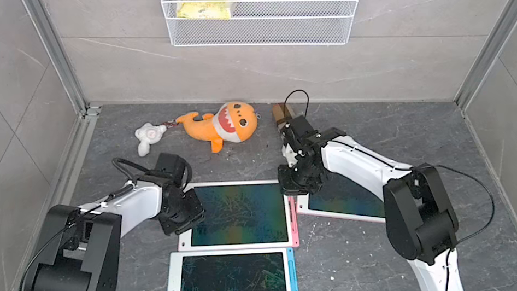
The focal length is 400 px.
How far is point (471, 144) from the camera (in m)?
1.143
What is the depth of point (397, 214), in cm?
59.1
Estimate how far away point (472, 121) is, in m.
1.245
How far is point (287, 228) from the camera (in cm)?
96.2
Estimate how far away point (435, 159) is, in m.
1.100
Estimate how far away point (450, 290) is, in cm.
61.8
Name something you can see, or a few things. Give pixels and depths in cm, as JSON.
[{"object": "orange shark plush toy", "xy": [233, 121], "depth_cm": 107.0}, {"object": "white small plush toy", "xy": [147, 135], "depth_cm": 110.0}]
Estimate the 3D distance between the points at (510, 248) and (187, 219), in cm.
75.3
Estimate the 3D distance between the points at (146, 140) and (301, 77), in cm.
48.9
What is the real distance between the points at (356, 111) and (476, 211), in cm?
42.2
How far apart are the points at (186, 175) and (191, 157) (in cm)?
25.0
